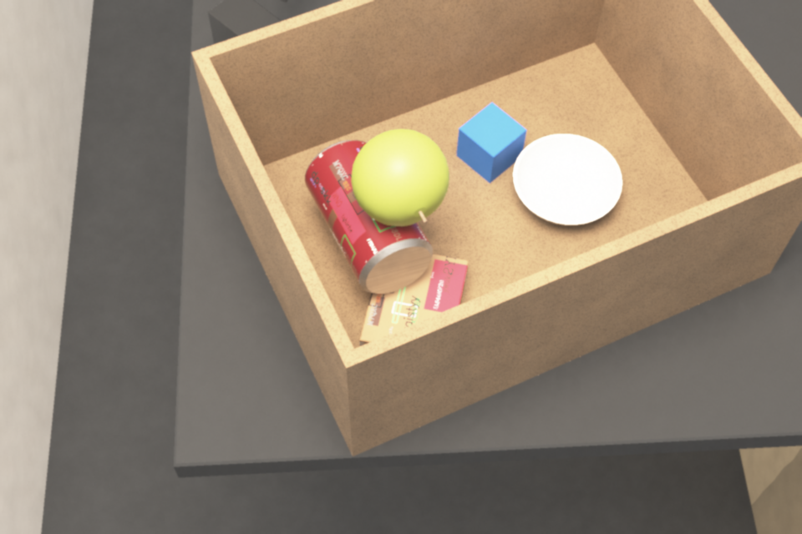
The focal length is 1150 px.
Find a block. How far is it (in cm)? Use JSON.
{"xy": [490, 142], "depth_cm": 101.7}
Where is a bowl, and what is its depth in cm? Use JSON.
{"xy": [567, 179], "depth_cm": 104.5}
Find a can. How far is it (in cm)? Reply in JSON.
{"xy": [359, 234], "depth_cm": 91.8}
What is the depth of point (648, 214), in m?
1.032
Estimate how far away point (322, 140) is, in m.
1.061
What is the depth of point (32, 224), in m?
1.727
